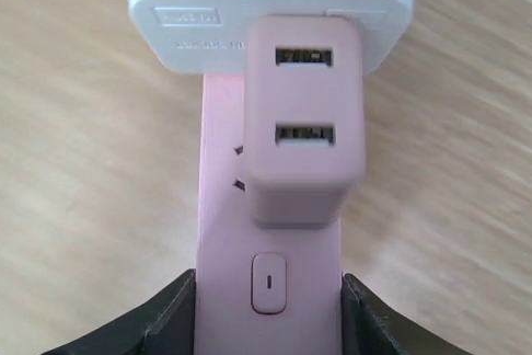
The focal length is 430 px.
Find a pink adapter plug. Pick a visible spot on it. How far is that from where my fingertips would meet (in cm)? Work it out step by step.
Where the fingertips would meet: pixel (269, 284), depth ≈ 14.9 cm
Pink adapter plug: pixel (303, 86), depth ≈ 9.9 cm
Forward = object depth - fingertip depth = 9.9 - 14.9 = -5.0 cm
Right of the fingertips ≈ 0.9 cm
Down from the fingertips ≈ -5.2 cm
Total distance = √(forward² + right² + down²) = √((-5.0)² + 0.9² + (-5.2)²) = 7.3 cm
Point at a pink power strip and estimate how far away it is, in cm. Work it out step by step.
Location: (267, 353)
Edge pixels: (199, 245), (339, 245)
Apparent size = 339 - 199 = 140 px
True size ≈ 4.3 cm
Depth = focal length · true size / apparent size = 430 · 4.3 / 140 = 13.2 cm
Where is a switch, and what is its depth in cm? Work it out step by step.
Location: (267, 265)
Edge pixels: (269, 253), (269, 313)
Apparent size = 313 - 253 = 60 px
True size ≈ 1.8 cm
Depth = focal length · true size / apparent size = 430 · 1.8 / 60 = 12.9 cm
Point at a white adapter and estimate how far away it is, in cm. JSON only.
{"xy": [194, 16], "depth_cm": 10.1}
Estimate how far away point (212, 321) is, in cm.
12.7
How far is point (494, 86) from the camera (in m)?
0.192
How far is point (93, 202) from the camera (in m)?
0.220
